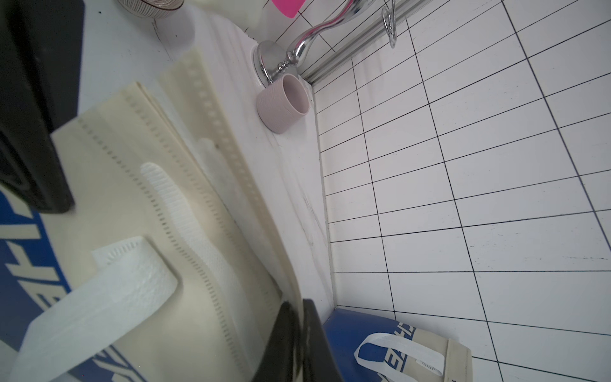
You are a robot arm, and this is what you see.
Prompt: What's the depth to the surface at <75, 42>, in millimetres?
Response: Approximately 80 millimetres.

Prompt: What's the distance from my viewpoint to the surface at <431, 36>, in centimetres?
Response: 51.9 centimetres.

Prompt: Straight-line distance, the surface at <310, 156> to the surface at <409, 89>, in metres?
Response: About 0.297 metres.

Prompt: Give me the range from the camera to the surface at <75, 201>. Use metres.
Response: Around 0.093 metres.

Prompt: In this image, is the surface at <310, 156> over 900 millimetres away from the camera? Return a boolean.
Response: False

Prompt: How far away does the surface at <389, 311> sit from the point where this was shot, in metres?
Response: I'd say 0.485 metres.

